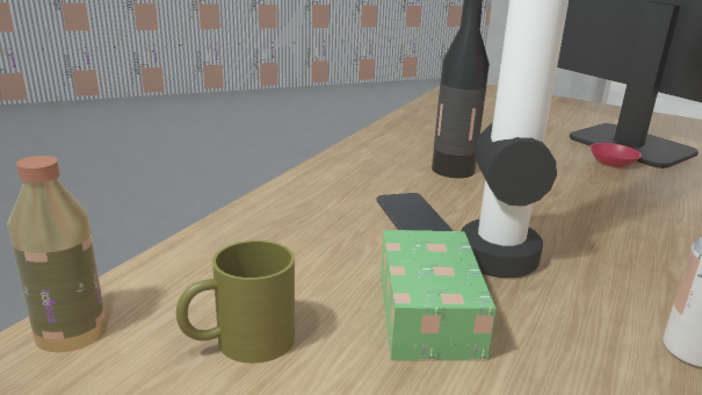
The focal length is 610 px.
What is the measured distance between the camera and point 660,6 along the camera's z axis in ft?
3.626

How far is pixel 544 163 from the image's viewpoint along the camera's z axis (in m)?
0.677

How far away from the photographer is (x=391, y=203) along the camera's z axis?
90.0 cm

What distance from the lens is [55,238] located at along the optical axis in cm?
54.3

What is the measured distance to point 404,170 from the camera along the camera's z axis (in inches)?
41.41

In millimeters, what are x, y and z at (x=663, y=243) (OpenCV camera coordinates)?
(441, 64, 832)

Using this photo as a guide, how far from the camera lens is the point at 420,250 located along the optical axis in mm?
660

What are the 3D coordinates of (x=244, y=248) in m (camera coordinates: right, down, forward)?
(-0.102, 0.049, 0.603)

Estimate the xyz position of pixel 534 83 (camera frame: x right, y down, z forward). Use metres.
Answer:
(0.198, -0.123, 0.654)

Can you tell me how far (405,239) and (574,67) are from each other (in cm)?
81.6

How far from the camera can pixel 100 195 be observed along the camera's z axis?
8.473ft

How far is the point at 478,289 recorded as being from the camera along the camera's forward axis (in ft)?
1.934

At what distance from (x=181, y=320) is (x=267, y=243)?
0.106 metres

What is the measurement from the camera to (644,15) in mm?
1132
